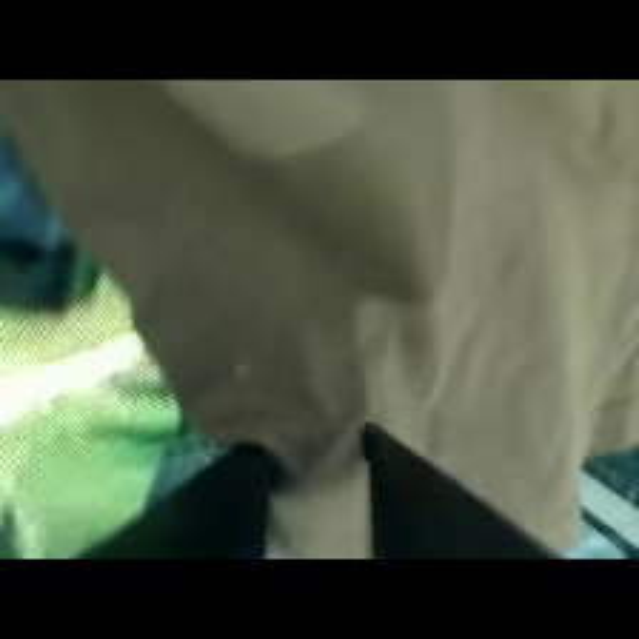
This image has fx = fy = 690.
(1) Let me know the depth of point (21, 440). Answer in metres.
Solution: 0.181 metres
